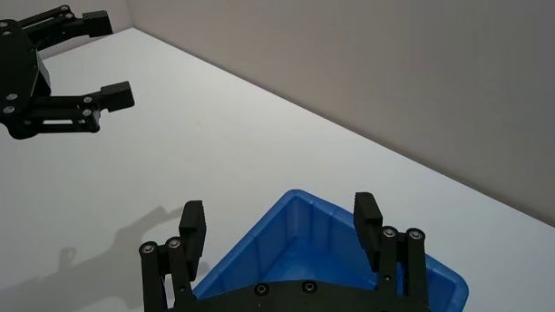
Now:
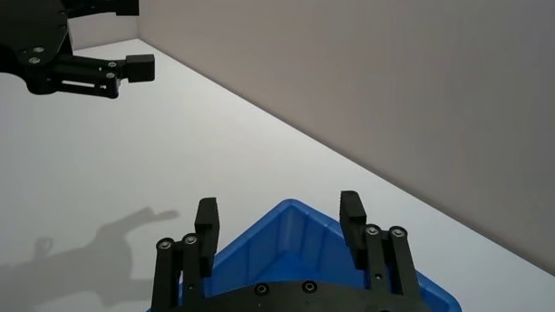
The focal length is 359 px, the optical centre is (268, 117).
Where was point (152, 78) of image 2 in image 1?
[133, 103]
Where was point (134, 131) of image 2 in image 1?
[141, 129]
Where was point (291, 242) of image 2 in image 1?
[301, 229]
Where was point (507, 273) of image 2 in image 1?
[522, 237]
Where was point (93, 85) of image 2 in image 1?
[73, 122]
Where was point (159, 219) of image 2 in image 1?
[172, 218]
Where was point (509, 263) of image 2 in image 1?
[524, 227]
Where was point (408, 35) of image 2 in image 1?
[402, 3]
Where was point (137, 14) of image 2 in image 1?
[110, 29]
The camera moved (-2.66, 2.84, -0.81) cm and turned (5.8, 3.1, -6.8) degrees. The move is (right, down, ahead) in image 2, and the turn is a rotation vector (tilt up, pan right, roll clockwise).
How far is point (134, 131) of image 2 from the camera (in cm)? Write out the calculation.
Match in image 1: (141, 129)
Lens distortion: small
With the camera's turn undone = (141, 129) rotated by (-5.8, -3.1, 6.8) degrees = (115, 149)
Shift in x = 115 − 134 = -19 px
Pixels from centre = 115 − 268 = -153 px
Depth = (focal length × move right − pixels from centre × move ahead) / shift = (359 × (-2.66) − (-153) × (-0.81)) / (-19) = (-954.94 − 123.93) / (-19) = -1078.87 / (-19) = 56.8 cm
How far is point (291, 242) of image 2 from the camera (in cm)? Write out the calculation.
Match in image 1: (301, 229)
Lens distortion: small
With the camera's turn undone = (301, 229) rotated by (-5.8, -3.1, 6.8) degrees = (266, 272)
Shift in y = 272 − 242 = 30 px
Pixels from centre = 272 − 117 = 155 px
Depth = (focal length × move down − pixels from centre × move ahead) / shift = (359 × 2.84 − 155 × (-0.81)) / 30 = (1019.56 − (-125.55)) / 30 = 1145.11 / 30 = 38.2 cm
